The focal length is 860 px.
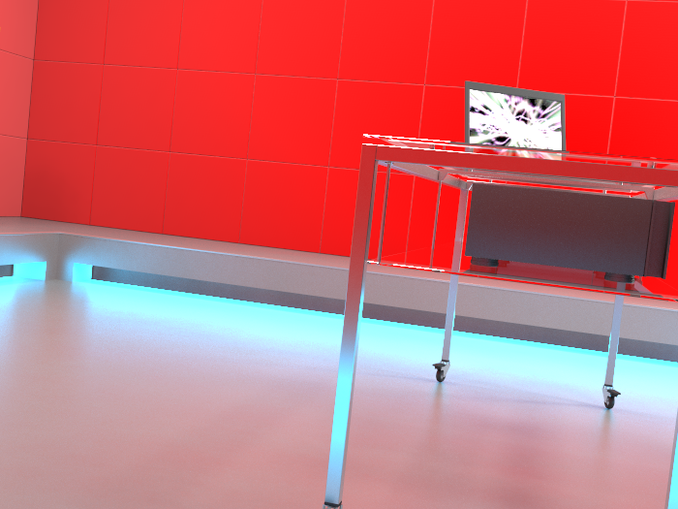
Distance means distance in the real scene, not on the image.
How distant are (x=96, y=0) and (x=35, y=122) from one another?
2.82 ft

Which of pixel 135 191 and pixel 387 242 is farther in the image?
pixel 135 191

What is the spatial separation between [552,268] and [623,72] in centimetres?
301

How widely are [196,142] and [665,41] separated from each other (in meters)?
2.65

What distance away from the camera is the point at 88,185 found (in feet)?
17.4

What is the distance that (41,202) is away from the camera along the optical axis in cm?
539

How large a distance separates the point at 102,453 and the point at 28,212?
13.1 ft

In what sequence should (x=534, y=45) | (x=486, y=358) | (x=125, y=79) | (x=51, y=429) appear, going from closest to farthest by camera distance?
(x=51, y=429)
(x=486, y=358)
(x=534, y=45)
(x=125, y=79)

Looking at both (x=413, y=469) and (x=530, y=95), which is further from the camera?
(x=530, y=95)

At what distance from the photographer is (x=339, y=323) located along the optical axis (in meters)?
4.02

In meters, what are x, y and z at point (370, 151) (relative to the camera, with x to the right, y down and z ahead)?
(0.05, -0.17, 1.40)

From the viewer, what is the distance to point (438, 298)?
400cm

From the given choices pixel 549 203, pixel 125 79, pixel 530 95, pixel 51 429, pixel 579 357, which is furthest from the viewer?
pixel 125 79

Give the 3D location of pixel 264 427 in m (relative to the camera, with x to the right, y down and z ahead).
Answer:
(-0.18, 0.43, 2.13)

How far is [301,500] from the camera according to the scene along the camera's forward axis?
5.41 feet

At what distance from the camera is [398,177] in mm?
4829

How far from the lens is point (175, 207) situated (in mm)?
5169

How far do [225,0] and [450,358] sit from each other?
2.75 m

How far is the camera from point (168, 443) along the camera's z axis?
6.25 feet

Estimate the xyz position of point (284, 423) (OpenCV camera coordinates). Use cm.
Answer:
(-14, 43, 218)

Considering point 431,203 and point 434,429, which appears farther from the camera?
point 431,203

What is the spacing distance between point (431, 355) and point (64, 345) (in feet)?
4.64

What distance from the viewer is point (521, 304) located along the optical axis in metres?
3.91
